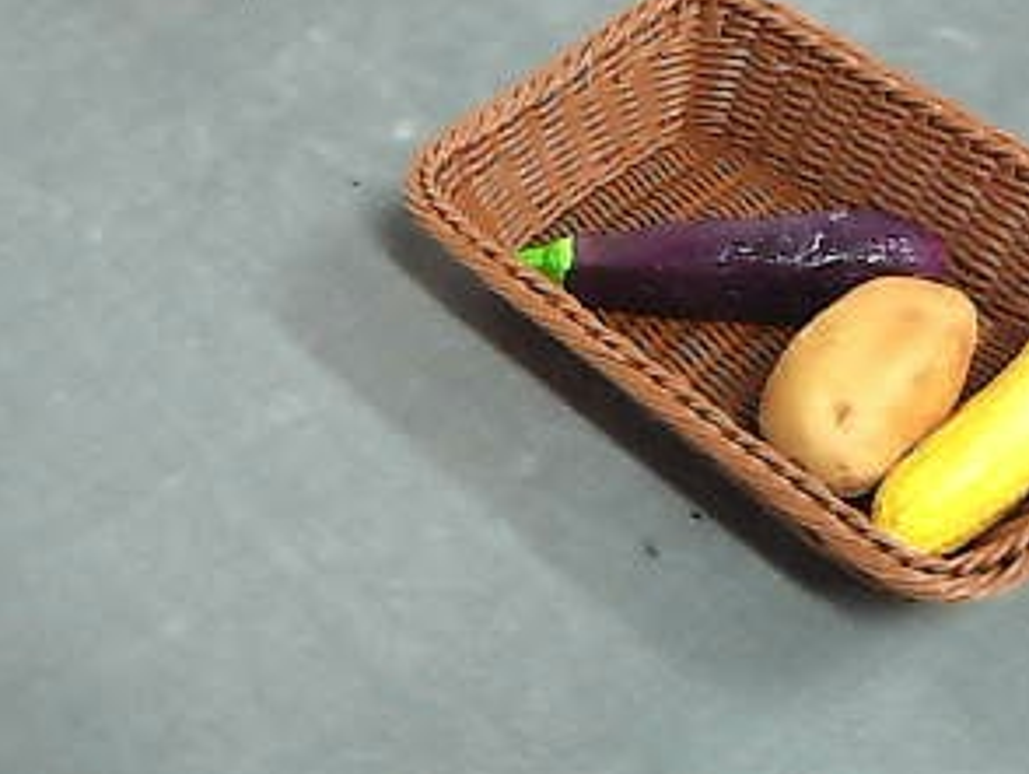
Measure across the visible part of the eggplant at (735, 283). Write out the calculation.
Physical size ≈ 4.0 cm
Edges: (732, 220), (738, 321)
Apparent size = √((738 − 732)² + (321 − 220)²) = 101 px
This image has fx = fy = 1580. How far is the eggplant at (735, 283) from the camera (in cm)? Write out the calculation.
Distance = focal length × physical size / apparent size = 1580 × 4.0 / 101 = 62.6 cm
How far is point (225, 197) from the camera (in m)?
0.74
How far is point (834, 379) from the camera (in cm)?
57.0
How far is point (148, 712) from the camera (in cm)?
58.7
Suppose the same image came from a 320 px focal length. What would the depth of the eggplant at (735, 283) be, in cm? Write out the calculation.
Distance = focal length × physical size / apparent size = 320 × 4.0 / 101 = 12.7 cm
